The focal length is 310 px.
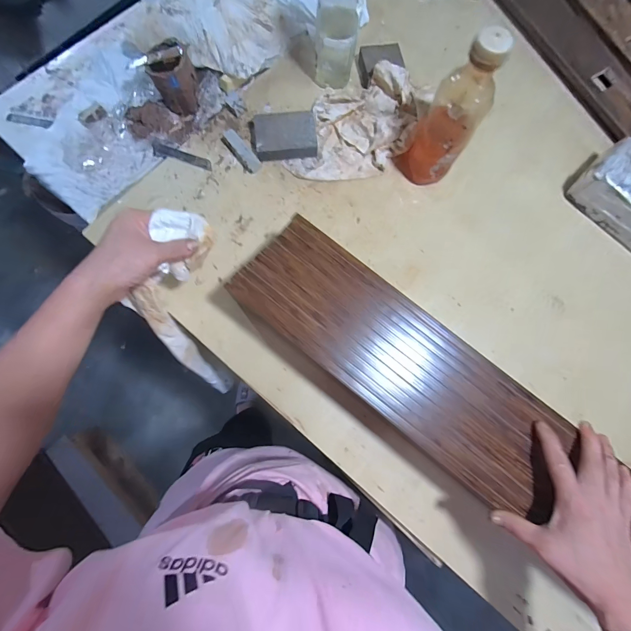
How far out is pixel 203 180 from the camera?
0.50 m

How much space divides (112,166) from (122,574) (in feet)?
1.84

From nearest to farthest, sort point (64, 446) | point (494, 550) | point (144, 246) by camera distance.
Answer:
1. point (144, 246)
2. point (494, 550)
3. point (64, 446)

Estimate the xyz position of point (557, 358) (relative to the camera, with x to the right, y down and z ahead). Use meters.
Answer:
(0.367, 0.064, 0.474)

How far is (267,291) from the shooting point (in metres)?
0.39

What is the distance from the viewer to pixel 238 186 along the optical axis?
1.650ft

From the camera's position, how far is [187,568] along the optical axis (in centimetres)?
19.0

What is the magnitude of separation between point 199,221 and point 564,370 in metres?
0.56

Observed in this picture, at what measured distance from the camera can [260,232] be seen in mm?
493

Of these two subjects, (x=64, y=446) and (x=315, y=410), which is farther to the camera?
(x=64, y=446)

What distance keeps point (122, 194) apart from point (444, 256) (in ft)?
1.71

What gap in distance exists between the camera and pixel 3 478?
269 millimetres

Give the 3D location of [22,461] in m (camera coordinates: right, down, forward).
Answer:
(-0.262, 0.131, 0.281)

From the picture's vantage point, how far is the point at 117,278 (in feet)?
1.02

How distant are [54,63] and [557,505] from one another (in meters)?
0.97

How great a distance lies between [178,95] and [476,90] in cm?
43.2

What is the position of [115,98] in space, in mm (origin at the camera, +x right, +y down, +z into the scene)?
(-339, -369, 530)

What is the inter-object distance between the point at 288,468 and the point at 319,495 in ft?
0.17

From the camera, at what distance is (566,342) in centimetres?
47.9

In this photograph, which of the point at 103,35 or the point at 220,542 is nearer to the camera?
the point at 220,542

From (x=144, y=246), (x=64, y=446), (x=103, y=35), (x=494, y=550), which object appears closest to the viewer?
(x=144, y=246)

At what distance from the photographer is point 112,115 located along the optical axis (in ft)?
1.70
